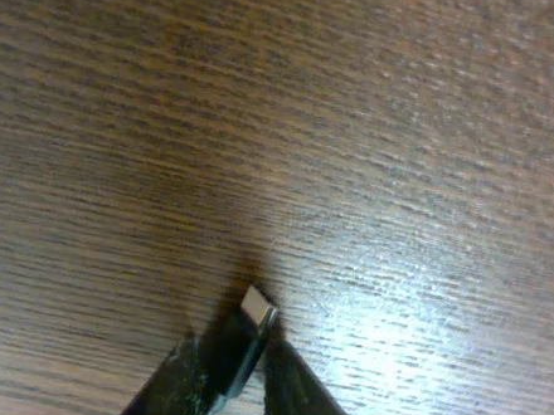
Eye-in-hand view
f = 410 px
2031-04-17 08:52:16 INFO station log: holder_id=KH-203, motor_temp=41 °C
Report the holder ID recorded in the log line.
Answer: The holder ID is KH-203.
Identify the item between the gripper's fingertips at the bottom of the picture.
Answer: It is a small, slim dark object with a pale, squarish end.
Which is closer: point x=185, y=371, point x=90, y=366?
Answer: Point x=185, y=371
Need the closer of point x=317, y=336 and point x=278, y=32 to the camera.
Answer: Point x=278, y=32
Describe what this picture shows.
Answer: A close view of a brown wood-grain surface with light reflecting off it, and dark gripper tips at the bottom around a small object.
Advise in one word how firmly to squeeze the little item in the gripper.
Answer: Gently
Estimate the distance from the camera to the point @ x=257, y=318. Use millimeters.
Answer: 90 millimetres
